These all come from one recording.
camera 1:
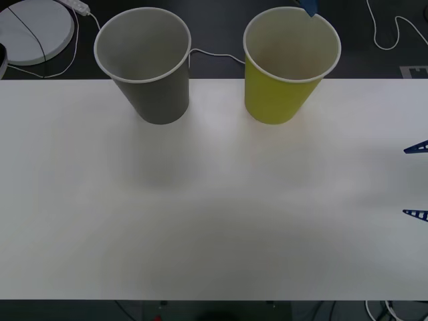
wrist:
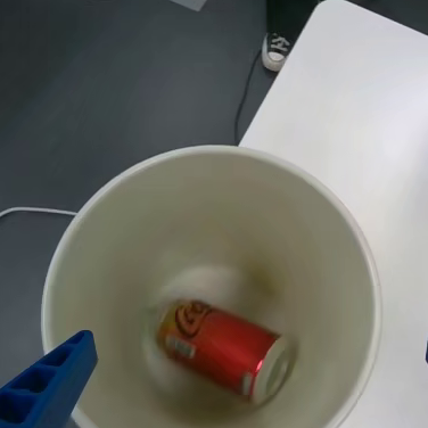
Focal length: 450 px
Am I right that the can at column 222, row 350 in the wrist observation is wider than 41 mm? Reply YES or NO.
YES.
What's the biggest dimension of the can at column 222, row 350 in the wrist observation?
121 mm.
